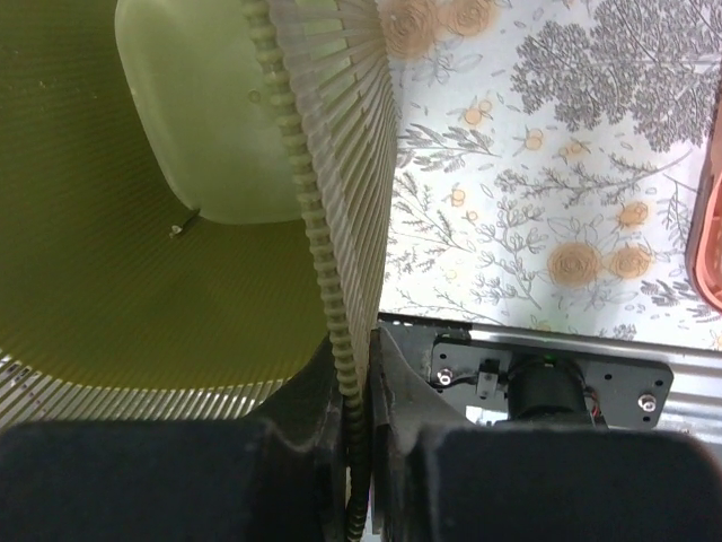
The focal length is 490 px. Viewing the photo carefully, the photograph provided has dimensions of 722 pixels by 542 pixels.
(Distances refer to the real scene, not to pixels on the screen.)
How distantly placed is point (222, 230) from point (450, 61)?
0.687 ft

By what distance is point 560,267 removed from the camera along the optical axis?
39.1 cm

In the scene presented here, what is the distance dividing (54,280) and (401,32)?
0.273 metres

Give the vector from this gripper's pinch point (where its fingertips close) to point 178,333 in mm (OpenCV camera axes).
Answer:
(-101, 15, 121)

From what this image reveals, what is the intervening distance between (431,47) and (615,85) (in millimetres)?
127

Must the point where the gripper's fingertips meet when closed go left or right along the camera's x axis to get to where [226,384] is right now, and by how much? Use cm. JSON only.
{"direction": "left", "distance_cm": 6.4}

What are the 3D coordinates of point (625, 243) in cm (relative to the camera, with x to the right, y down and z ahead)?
(20.2, -2.1, 37.0)

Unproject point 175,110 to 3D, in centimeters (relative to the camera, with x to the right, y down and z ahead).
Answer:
(-13.8, -12.0, 36.3)

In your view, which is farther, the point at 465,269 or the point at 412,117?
the point at 465,269

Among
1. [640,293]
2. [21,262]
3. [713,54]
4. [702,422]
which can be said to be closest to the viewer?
[21,262]

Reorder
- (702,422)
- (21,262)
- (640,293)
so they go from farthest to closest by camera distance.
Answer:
(702,422) > (640,293) > (21,262)

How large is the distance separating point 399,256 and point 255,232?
12.3 cm

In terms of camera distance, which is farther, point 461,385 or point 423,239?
point 461,385

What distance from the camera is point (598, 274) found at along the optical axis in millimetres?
386

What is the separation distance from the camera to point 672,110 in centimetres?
32.5

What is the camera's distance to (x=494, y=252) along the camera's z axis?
1.304ft

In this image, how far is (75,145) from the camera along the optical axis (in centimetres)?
31.4

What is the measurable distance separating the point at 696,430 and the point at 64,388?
1.607 feet

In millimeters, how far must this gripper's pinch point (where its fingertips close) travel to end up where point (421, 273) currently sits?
278

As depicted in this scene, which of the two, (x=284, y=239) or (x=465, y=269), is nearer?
(x=284, y=239)

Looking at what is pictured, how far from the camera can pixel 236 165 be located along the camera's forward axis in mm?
375

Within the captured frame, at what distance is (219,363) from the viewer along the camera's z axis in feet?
0.806

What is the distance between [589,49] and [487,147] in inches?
3.52

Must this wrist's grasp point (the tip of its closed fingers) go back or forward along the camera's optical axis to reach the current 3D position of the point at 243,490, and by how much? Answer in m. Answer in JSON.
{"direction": "back", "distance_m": 0.115}

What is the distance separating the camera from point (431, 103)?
0.359 metres

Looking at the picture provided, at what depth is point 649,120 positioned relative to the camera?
331 millimetres

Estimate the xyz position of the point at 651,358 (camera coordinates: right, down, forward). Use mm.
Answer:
(245, 74, 407)
